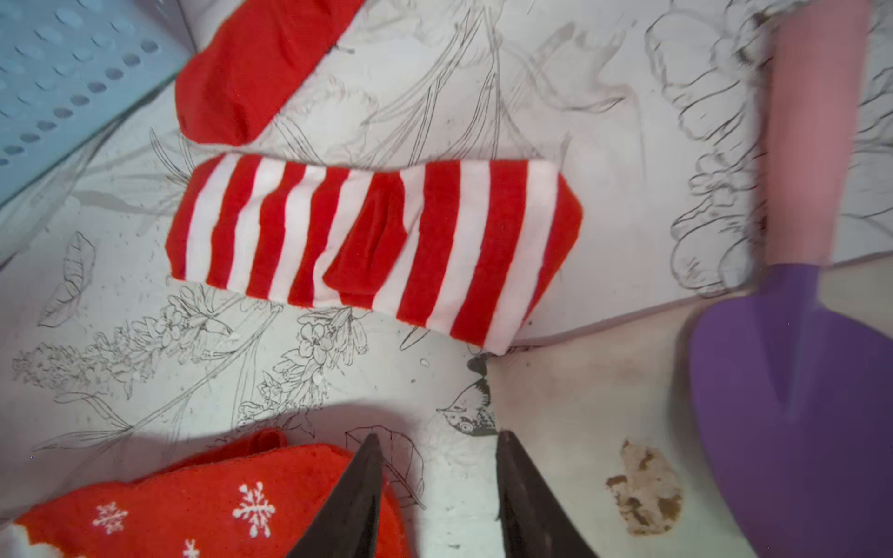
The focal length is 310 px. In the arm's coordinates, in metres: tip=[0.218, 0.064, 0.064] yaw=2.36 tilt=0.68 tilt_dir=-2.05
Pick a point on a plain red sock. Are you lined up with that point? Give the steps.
Plain red sock: at (251, 72)
Where the gripper would land if it went straight down: (468, 409)
Error right in the image ≈ -0.136 m
Error up in the image ≈ 0.187 m
Image right, in the arm's axes = (cos(yaw), sin(yaw)) = (cos(2.36), sin(2.36)) = (-0.710, 0.704)
Image up, in the arm's axes = (-sin(yaw), cos(yaw)) = (-0.704, -0.710)
Move = error right × image right + error up × image up = -0.136 × (-0.710, 0.704) + 0.187 × (-0.704, -0.710) = (-0.035, -0.229) m
New position = tip + move = (0.218, 0.064) + (-0.035, -0.229) = (0.183, -0.165) m
Length of the move = √((-0.035)² + (-0.229)²) = 0.232 m
Lined up (within 0.02 m)? 0.232 ≥ 0.02, so no
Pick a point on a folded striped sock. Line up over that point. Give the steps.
Folded striped sock: at (367, 246)
Where the gripper would land if it went straight down: (468, 409)
Error right in the image ≈ -0.046 m
Error up in the image ≈ 0.072 m
Image right, in the arm's axes = (cos(yaw), sin(yaw)) = (cos(2.36), sin(2.36)) = (-0.710, 0.704)
Image up, in the arm's axes = (-sin(yaw), cos(yaw)) = (-0.704, -0.710)
Move = error right × image right + error up × image up = -0.046 × (-0.710, 0.704) + 0.072 × (-0.704, -0.710) = (-0.018, -0.084) m
New position = tip + move = (0.218, 0.064) + (-0.018, -0.084) = (0.200, -0.020) m
Length of the move = √((-0.018)² + (-0.084)²) = 0.086 m
Lined up to begin with (within 0.02 m)? 0.086 ≥ 0.02, so no
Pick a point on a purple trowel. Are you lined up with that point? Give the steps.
Purple trowel: at (792, 386)
Where the gripper would land if it went straight down: (468, 409)
Error right in the image ≈ 0.119 m
Error up in the image ≈ 0.017 m
Image right, in the arm's axes = (cos(yaw), sin(yaw)) = (cos(2.36), sin(2.36)) = (-0.710, 0.704)
Image up, in the arm's axes = (-sin(yaw), cos(yaw)) = (-0.704, -0.710)
Move = error right × image right + error up × image up = 0.119 × (-0.710, 0.704) + 0.017 × (-0.704, -0.710) = (-0.096, 0.072) m
New position = tip + move = (0.218, 0.064) + (-0.096, 0.072) = (0.122, 0.136) m
Length of the move = √((-0.096)² + 0.072²) = 0.120 m
Lined up (within 0.02 m)? 0.120 ≥ 0.02, so no
